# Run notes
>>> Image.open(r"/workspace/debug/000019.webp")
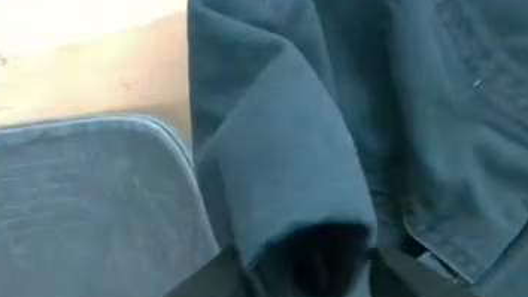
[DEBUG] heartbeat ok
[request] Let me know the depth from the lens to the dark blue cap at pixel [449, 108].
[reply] about 17.3cm
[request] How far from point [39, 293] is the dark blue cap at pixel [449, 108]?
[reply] about 16.3cm
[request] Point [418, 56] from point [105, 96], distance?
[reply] about 11.8cm
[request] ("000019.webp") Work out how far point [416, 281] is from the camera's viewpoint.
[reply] about 8.4cm
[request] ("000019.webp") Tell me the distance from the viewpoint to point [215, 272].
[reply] about 8.6cm
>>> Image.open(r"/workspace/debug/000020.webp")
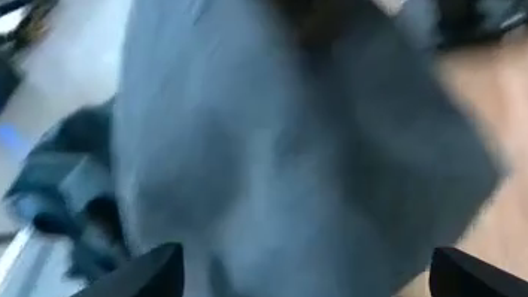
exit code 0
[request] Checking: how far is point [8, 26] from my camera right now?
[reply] about 361.2cm
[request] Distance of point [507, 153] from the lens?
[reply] about 45.1cm
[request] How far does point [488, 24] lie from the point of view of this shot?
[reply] about 55.7cm
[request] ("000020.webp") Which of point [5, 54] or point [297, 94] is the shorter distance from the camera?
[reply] point [297, 94]
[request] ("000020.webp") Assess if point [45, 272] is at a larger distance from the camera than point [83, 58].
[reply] no
